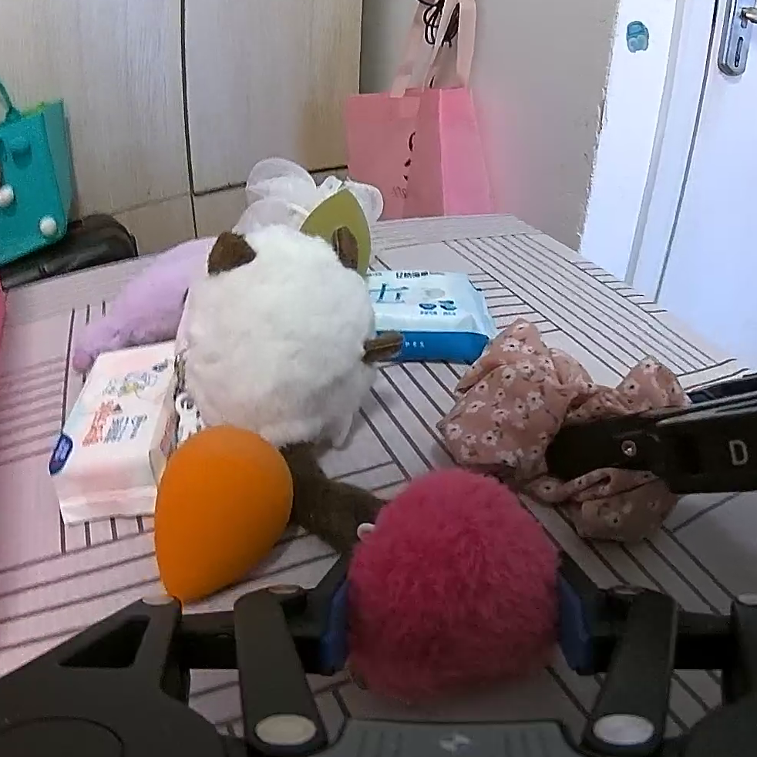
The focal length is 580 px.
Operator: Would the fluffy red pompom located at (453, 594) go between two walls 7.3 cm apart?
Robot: yes
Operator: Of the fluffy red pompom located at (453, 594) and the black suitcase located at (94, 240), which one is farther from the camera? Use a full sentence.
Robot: Of the black suitcase located at (94, 240) and the fluffy red pompom located at (453, 594), the camera is farther from the black suitcase.
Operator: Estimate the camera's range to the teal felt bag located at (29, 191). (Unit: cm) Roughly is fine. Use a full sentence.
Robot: The camera is separated from the teal felt bag located at (29, 191) by 60 cm.
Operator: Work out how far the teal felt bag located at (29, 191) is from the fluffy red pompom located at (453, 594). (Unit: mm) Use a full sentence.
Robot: The teal felt bag located at (29, 191) and the fluffy red pompom located at (453, 594) sit about 840 mm from each other.
